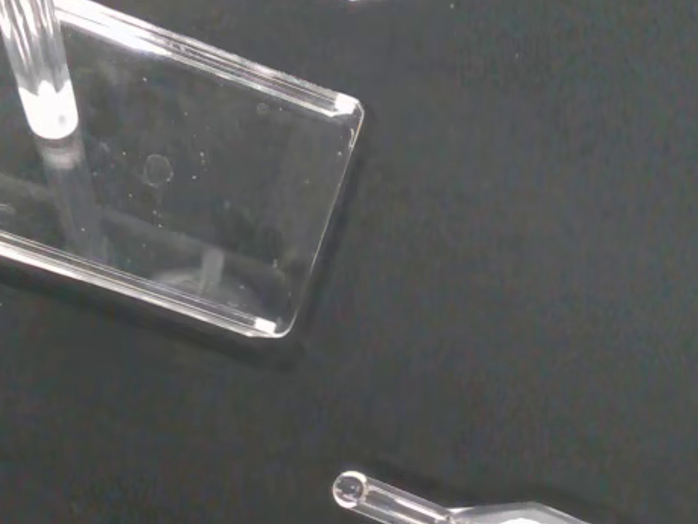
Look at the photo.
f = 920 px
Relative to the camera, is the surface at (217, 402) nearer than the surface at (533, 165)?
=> Yes.
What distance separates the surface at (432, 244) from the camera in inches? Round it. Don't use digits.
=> Thirteen inches.
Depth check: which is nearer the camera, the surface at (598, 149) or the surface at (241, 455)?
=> The surface at (241, 455).
